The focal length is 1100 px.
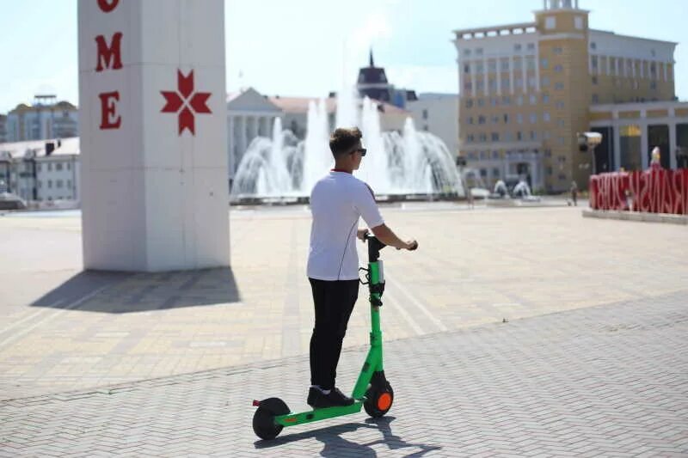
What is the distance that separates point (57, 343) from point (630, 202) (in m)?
29.1

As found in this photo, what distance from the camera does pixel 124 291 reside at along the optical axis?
1526 centimetres

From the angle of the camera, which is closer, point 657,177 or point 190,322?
point 190,322

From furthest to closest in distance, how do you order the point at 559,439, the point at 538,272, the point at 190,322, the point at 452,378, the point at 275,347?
the point at 538,272
the point at 190,322
the point at 275,347
the point at 452,378
the point at 559,439

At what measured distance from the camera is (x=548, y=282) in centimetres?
1544

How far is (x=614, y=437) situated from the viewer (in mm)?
6078

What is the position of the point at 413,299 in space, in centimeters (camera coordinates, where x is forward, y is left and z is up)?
(1374, -86, -88)

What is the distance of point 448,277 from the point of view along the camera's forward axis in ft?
54.1

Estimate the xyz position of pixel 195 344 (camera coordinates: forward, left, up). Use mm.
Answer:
(10336, 1390, -1080)

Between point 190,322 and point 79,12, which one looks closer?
point 190,322

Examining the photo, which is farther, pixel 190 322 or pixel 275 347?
pixel 190 322

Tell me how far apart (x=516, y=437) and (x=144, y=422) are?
233 cm

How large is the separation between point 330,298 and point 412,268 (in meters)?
11.9

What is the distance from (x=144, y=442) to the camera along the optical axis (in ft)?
20.8

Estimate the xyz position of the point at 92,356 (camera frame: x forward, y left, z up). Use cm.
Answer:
(969, 221, -112)

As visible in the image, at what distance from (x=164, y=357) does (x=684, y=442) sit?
4.95 m

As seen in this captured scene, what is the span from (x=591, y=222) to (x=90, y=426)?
30354mm

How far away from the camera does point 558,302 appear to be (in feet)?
42.8

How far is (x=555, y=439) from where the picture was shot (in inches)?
240

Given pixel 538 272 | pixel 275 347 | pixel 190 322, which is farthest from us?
pixel 538 272

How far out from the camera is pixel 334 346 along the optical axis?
6.62 m

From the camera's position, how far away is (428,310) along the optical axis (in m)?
12.6

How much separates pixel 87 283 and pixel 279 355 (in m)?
7.86
